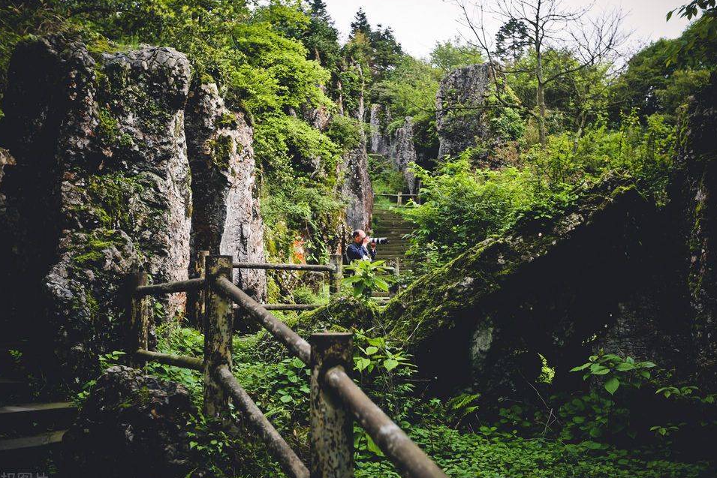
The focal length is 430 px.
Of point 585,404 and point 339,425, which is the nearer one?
point 339,425

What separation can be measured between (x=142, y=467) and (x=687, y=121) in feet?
23.2

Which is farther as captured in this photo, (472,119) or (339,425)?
(472,119)

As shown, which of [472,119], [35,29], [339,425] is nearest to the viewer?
[339,425]

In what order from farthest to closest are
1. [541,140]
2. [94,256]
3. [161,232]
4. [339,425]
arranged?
[541,140], [161,232], [94,256], [339,425]

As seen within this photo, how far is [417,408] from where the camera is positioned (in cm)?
431

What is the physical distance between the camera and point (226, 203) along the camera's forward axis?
896 centimetres

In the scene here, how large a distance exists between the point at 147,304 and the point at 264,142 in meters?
8.99

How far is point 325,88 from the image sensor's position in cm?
1941

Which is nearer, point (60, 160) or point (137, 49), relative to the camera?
point (60, 160)

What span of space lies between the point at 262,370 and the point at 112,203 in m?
2.49

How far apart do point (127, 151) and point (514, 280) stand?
15.9ft

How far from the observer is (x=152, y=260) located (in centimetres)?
499

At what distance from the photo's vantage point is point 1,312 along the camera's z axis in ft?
21.2

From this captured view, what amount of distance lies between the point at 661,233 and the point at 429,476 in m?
5.70

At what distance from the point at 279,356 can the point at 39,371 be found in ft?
7.15

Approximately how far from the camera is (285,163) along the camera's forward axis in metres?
14.0

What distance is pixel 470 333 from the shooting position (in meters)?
4.76

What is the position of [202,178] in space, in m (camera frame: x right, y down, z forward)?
(-3.18, -1.22, 8.79)

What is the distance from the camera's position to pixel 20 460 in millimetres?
3159

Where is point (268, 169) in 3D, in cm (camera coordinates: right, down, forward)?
(-282, -216, 1353)

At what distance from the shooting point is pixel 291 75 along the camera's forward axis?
12903 mm

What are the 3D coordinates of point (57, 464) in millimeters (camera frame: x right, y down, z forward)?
(-2069, 1553, 2939)
